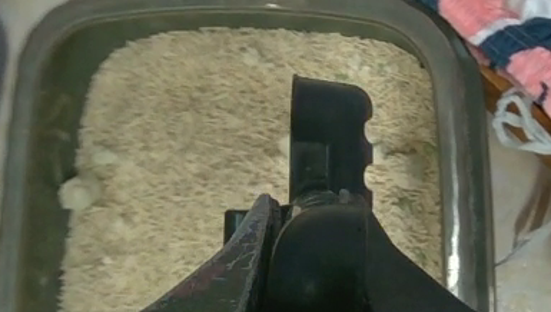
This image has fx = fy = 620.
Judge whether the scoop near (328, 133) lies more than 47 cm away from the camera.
No
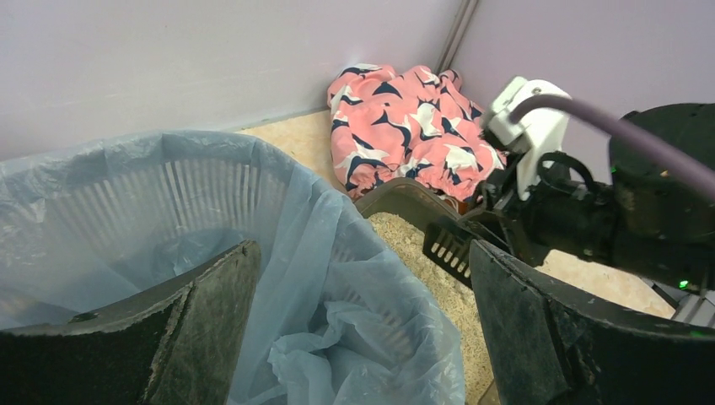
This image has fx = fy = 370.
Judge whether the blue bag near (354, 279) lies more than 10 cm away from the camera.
Yes
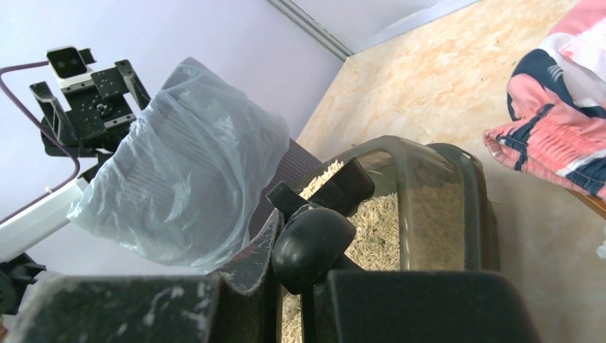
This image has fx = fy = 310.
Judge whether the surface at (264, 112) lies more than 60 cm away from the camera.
No
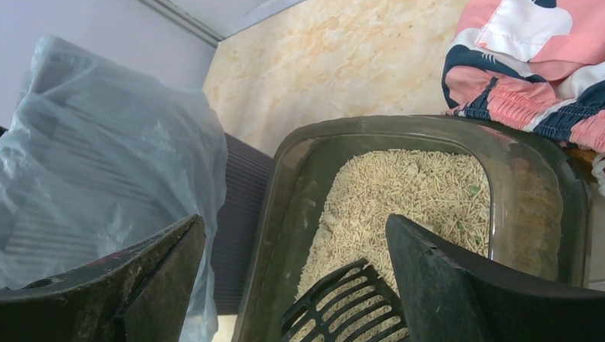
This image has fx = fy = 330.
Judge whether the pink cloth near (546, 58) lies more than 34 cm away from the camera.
No
